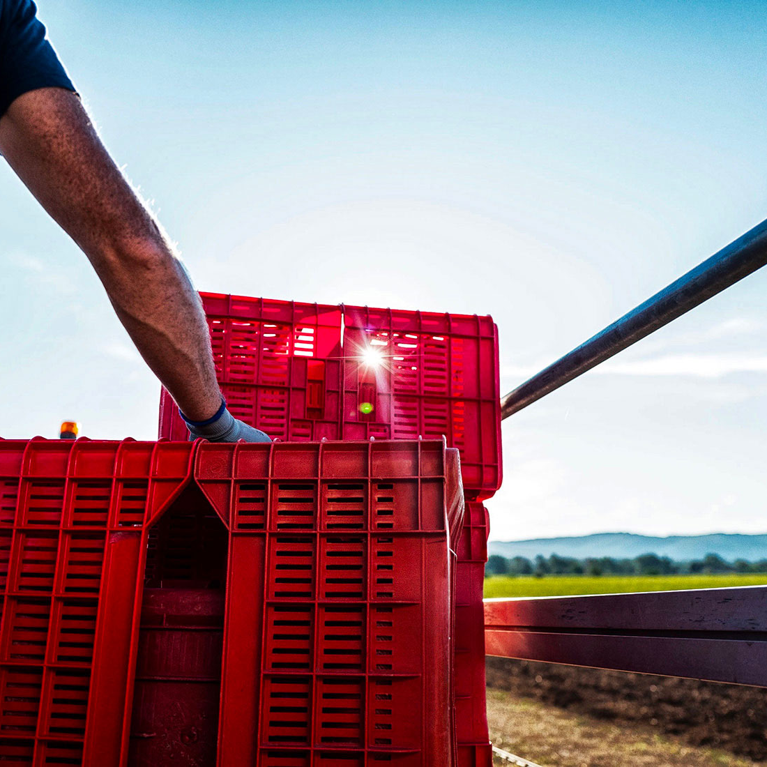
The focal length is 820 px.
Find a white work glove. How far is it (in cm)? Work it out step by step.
Pixel: (224, 429)
Endpoints: (183, 420), (268, 435)
Apparent span = √((268 − 183)² + (435 − 420)²) = 86 px
True span ≈ 12.0 cm
Distance = focal length × true span / apparent span = 820 × 12.0 / 86 = 114.4 cm
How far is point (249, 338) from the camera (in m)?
1.578
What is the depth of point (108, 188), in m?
0.894
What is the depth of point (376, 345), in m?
1.591
